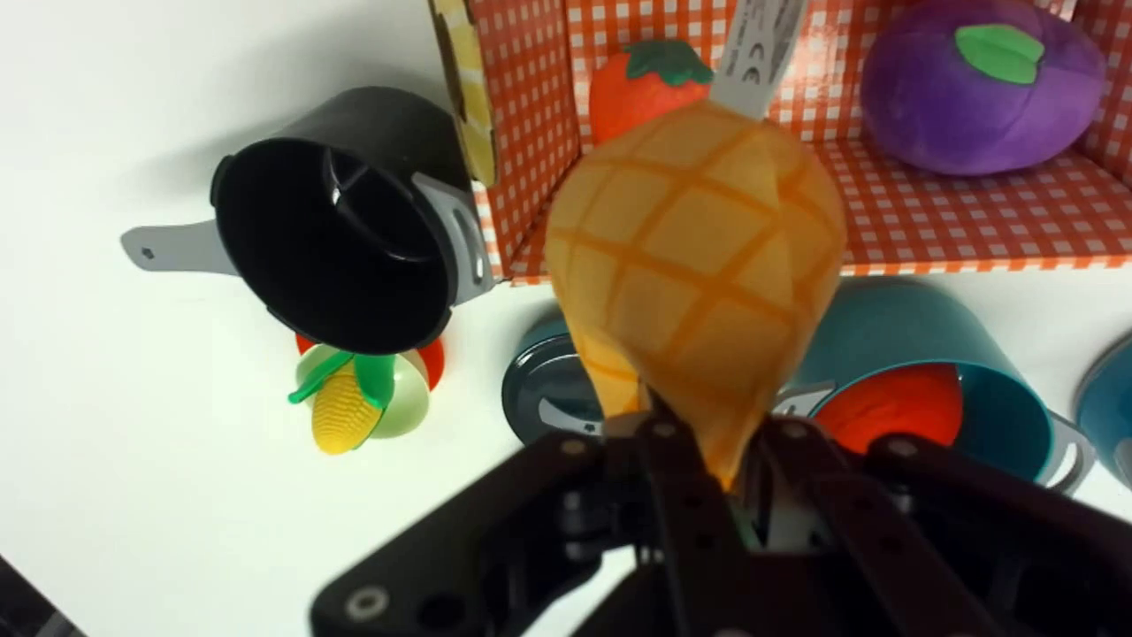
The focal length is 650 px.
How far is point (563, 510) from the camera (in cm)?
11.4
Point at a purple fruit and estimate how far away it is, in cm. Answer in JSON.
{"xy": [982, 88], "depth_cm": 23.8}
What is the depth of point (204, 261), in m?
0.325
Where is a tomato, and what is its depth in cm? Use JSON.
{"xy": [637, 102], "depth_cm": 27.5}
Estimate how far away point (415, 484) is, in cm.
49.9
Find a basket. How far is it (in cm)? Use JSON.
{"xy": [982, 225], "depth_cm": 25.2}
